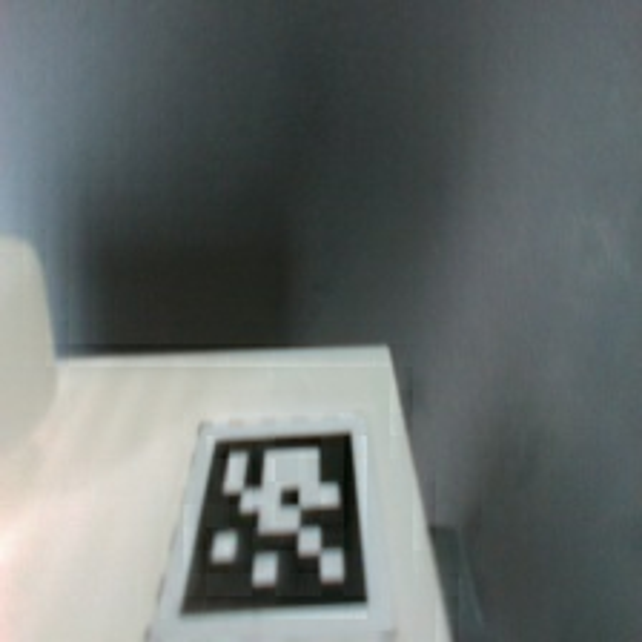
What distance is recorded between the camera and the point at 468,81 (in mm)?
112

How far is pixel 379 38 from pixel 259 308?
49 mm

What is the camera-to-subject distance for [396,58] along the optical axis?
0.110 meters

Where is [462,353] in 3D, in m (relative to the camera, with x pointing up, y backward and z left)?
(-0.006, -0.126, -0.038)

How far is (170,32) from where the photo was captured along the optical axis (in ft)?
0.348

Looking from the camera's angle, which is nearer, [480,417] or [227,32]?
[227,32]

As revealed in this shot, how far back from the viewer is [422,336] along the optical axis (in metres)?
0.124

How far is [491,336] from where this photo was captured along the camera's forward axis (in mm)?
125

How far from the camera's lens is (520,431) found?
5.17 inches

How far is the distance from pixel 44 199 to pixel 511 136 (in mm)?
116

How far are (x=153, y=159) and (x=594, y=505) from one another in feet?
0.451

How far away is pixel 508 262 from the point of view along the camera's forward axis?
0.121 metres

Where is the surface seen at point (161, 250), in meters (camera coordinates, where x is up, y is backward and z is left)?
(0.009, -0.115, 0.042)

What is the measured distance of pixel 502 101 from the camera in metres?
0.113

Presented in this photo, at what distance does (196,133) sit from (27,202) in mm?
42

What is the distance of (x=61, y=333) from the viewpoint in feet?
0.386

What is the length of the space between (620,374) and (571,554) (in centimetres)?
3.5

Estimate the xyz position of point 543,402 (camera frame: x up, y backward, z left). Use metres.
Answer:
(-0.014, -0.130, -0.062)

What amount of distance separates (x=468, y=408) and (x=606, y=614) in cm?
6.5
